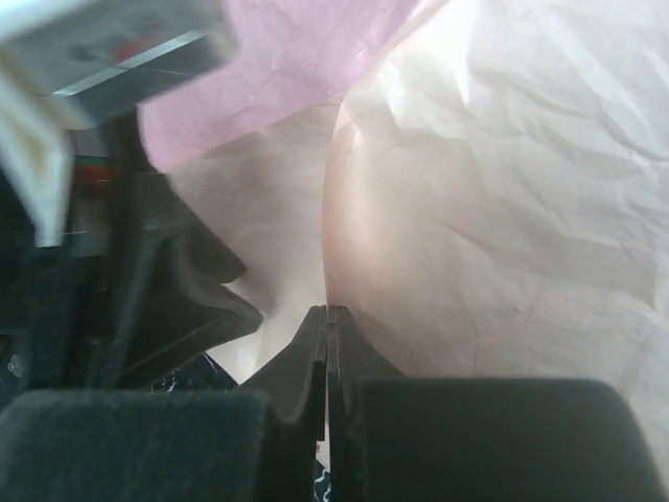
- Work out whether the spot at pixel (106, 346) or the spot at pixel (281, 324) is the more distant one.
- The spot at pixel (281, 324).
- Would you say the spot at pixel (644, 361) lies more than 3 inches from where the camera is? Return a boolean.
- True
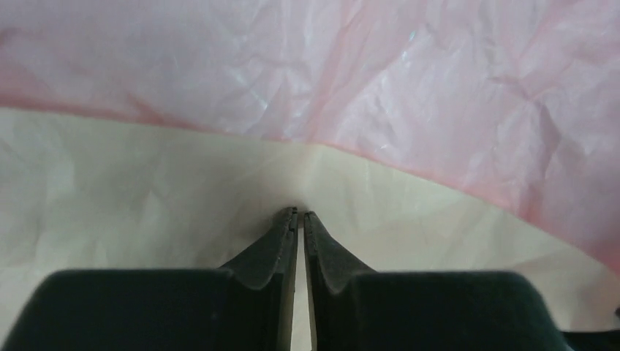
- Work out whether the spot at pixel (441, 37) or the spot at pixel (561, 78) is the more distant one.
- The spot at pixel (561, 78).
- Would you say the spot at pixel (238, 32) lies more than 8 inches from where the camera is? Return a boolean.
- False
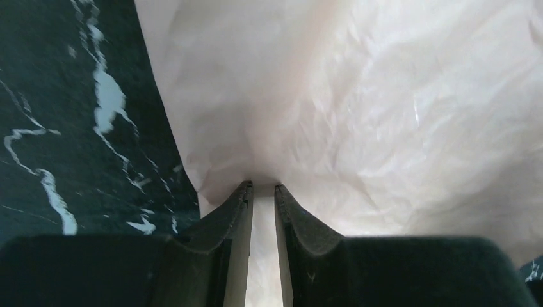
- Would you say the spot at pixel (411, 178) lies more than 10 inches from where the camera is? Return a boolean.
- False
